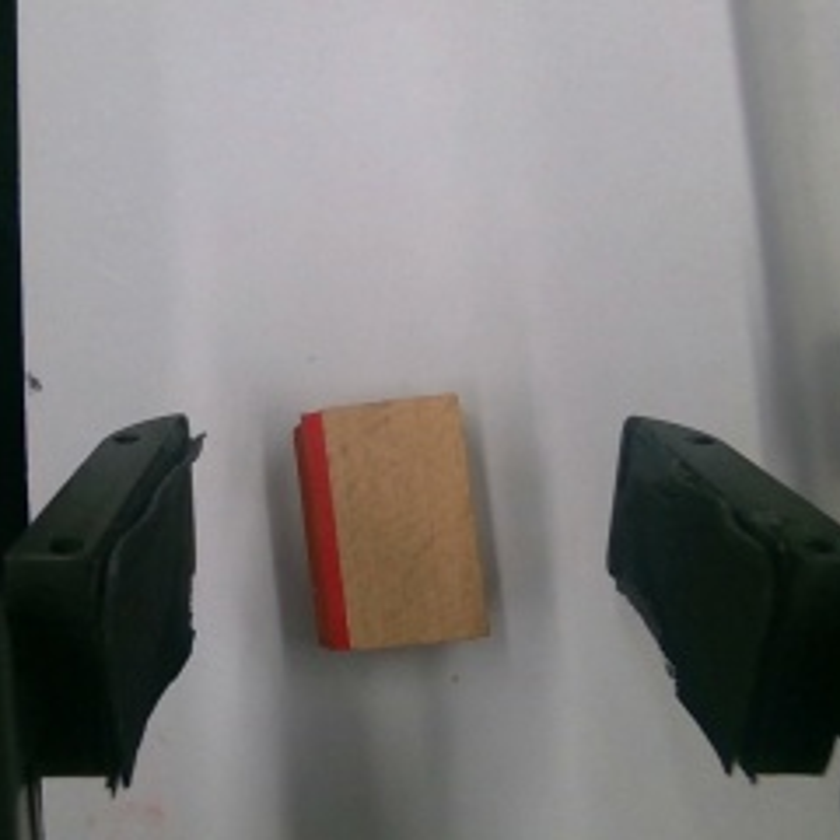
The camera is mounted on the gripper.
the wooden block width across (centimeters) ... 2.4
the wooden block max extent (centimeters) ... 3.5
